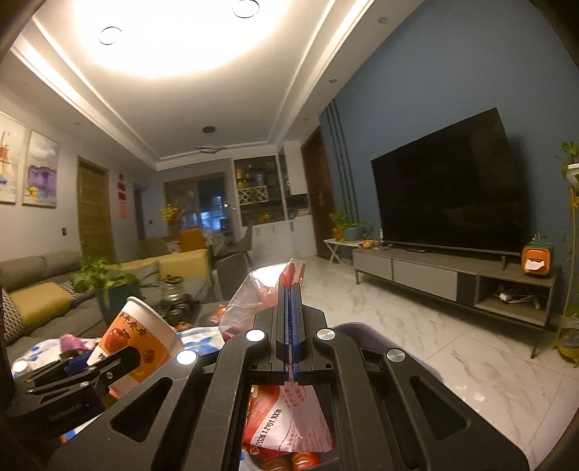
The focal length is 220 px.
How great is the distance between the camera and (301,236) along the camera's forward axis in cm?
473.0

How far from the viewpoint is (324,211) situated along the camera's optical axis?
407.2 centimetres

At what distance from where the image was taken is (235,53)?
1738mm

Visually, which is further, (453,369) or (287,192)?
(287,192)

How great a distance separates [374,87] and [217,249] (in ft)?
10.40

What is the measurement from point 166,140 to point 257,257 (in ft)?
10.28

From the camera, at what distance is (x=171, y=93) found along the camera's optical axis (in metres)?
2.17

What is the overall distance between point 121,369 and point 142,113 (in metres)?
3.55

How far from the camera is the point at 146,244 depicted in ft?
8.85

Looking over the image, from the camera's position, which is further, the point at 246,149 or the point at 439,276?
the point at 246,149

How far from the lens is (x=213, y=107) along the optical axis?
111.92 inches

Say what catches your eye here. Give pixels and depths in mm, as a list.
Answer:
- thin bag [253,294]: 148 mm
- cup [142,333]: 144 mm
- television [448,189]: 1252 mm

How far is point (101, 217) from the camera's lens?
8.513ft

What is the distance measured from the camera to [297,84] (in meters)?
2.59

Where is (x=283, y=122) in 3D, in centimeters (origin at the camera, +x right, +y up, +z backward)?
(-10.4, 215.3, -381.1)

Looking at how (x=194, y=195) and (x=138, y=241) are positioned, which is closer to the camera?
(x=138, y=241)

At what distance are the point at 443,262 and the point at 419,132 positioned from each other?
1.07 meters

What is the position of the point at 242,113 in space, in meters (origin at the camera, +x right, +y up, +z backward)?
(-0.767, 2.057, -3.246)
